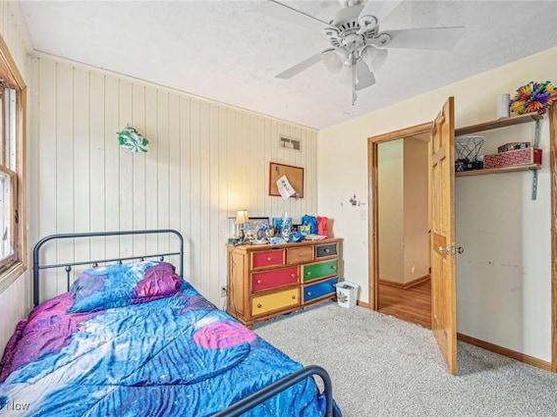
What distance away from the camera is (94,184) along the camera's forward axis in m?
2.43

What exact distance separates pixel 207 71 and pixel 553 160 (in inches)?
116

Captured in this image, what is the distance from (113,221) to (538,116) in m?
3.67

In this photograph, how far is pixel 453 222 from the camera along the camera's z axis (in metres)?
1.96

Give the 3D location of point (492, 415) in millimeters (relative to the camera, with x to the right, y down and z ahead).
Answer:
(1331, 1287, 1594)

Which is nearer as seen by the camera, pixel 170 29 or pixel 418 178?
pixel 170 29

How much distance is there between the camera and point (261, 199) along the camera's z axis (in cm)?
352

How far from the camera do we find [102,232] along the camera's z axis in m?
2.44

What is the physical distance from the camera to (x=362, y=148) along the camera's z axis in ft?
11.6

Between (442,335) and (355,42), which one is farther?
(442,335)

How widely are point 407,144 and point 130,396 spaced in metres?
4.69

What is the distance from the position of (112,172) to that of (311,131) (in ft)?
8.96

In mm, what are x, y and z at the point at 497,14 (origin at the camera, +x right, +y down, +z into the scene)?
(1421, -1260, 1662)

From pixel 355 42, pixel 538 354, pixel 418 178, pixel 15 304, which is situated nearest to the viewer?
pixel 355 42

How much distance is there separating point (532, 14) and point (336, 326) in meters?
3.02

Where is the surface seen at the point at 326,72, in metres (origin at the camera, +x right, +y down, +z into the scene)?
(0.44, -1.23, 2.38)

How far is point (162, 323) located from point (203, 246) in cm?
138

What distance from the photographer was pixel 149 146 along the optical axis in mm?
2706

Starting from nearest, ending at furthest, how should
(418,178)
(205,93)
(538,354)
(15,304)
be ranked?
(15,304) → (538,354) → (205,93) → (418,178)

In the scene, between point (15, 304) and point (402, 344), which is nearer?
point (15, 304)

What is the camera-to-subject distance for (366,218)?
11.4 feet

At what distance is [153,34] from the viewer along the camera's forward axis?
1.94 m

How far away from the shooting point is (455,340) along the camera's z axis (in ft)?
6.43
